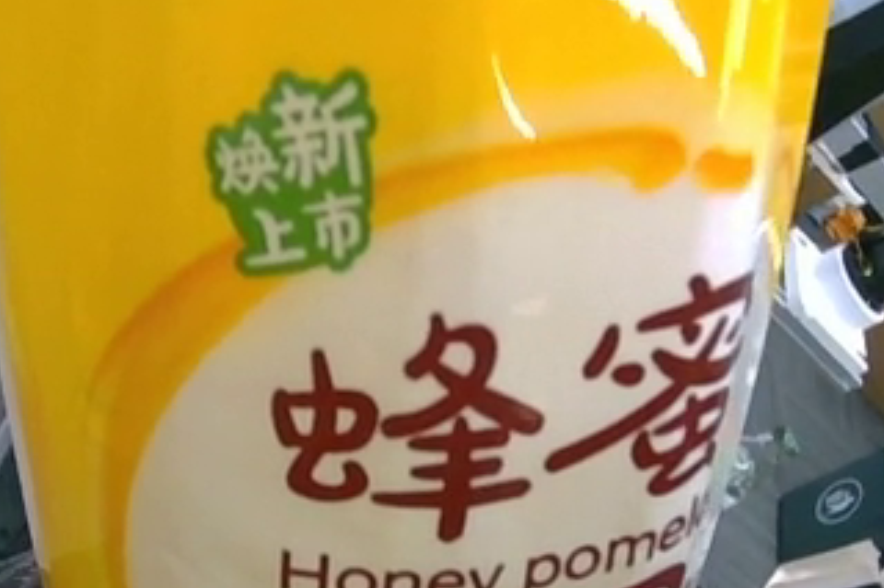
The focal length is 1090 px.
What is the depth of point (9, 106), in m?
0.06
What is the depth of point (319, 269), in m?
0.06
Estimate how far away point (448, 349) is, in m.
0.06
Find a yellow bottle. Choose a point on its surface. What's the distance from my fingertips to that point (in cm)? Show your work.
Where the fingertips would meet: at (353, 547), depth ≈ 14.9 cm
Yellow bottle: at (396, 62), depth ≈ 5.6 cm
Forward = object depth - fingertip depth = 5.6 - 14.9 = -9.3 cm
Right of the fingertips ≈ 0.4 cm
Down from the fingertips ≈ -3.7 cm
Distance = √(forward² + right² + down²) = √((-9.3)² + 0.4² + (-3.7)²) = 10.0 cm
